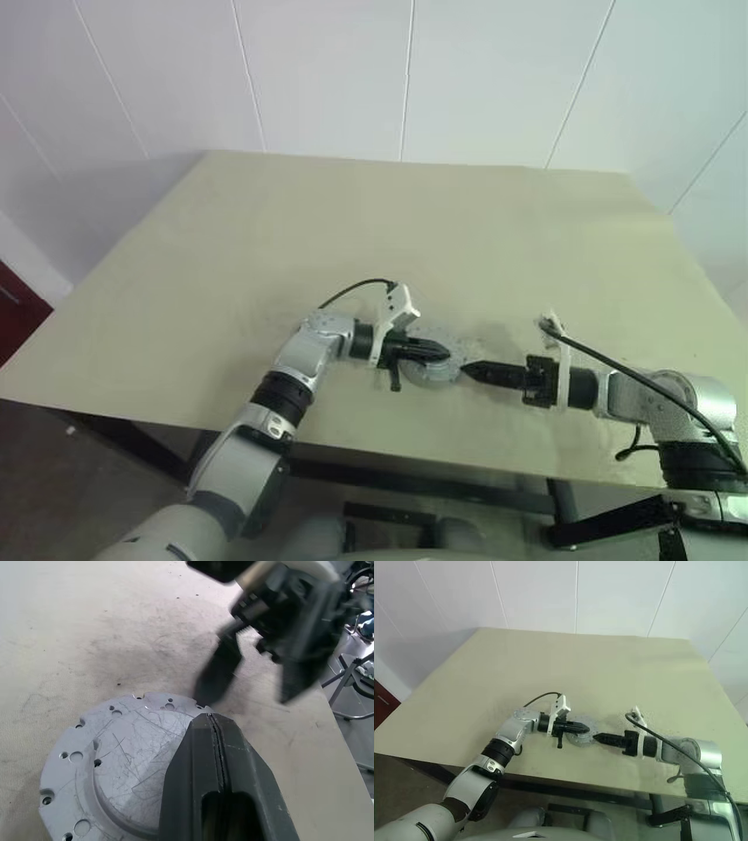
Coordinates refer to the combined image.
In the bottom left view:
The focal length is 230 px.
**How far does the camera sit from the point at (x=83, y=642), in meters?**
about 0.179 meters

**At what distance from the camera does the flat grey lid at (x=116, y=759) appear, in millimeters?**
about 92 millimeters

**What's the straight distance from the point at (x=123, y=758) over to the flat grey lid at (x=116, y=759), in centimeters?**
about 0.3 centimeters

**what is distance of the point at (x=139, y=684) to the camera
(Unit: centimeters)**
about 16.2 centimeters

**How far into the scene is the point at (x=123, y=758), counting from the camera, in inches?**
about 3.7 inches

